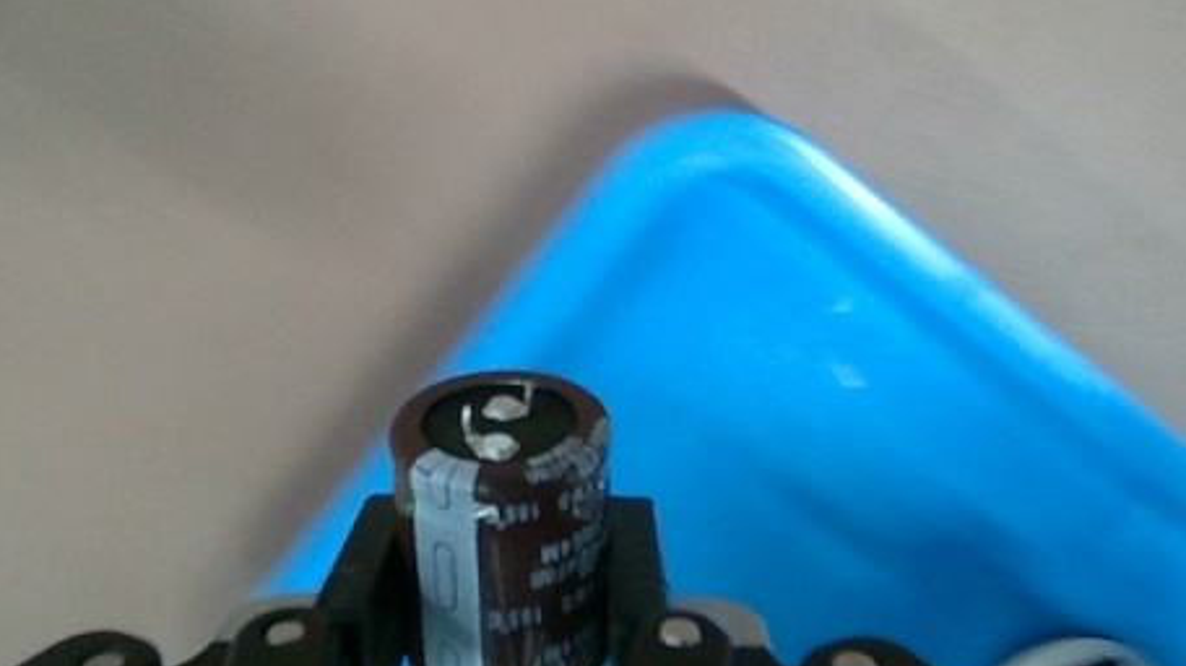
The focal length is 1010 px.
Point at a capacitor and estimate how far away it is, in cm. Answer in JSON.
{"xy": [500, 451], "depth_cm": 13.1}
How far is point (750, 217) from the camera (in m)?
0.290
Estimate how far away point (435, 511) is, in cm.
12.7
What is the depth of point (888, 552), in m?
0.318
